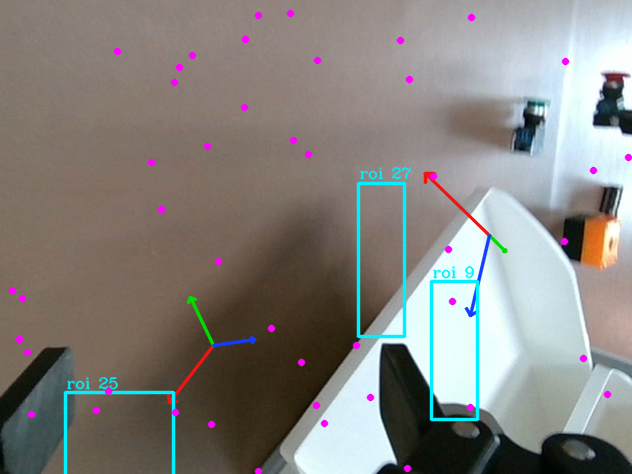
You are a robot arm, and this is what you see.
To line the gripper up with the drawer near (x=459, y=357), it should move 184 mm right and 137 mm down.
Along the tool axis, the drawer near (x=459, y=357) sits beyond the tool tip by 281 mm.
